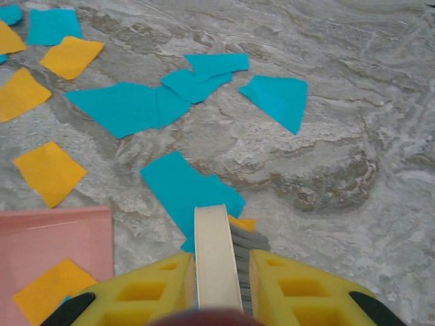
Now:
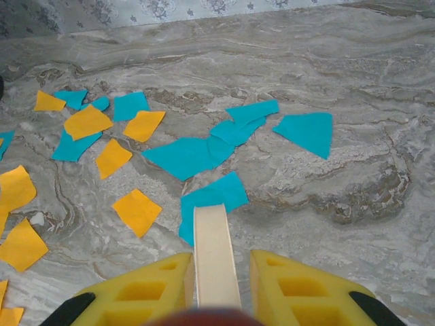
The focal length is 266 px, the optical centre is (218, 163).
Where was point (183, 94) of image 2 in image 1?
[132, 26]
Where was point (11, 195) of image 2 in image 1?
out of view
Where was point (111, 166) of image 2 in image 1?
[17, 105]
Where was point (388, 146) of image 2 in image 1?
[361, 129]
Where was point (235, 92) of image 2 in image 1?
[199, 35]
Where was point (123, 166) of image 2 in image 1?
[36, 108]
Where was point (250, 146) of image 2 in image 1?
[210, 106]
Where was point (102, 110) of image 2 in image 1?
[11, 24]
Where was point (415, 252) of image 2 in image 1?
[372, 248]
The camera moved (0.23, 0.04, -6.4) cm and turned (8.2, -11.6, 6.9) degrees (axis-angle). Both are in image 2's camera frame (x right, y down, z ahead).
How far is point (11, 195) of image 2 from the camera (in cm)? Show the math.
In image 1: out of view, so can't triangulate
Estimated depth ≈ 35.8 cm
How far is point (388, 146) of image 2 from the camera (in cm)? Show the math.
In image 1: (361, 129)
Lens distortion: small
Corrected for the turn = (361, 129) rotated by (-8.2, 11.6, -6.9) degrees = (433, 143)
Parallax in x = 433 - 388 = 45 px
Pixels from centre = 433 - 218 = 215 px
Depth = (focal length × move right - pixels from centre × move ahead) / parallax = (266 × 0.23 - 215 × (-6.4)) / 45 = (61.18 - (-1376)) / 45 = 1437.18 / 45 = 31.9 cm
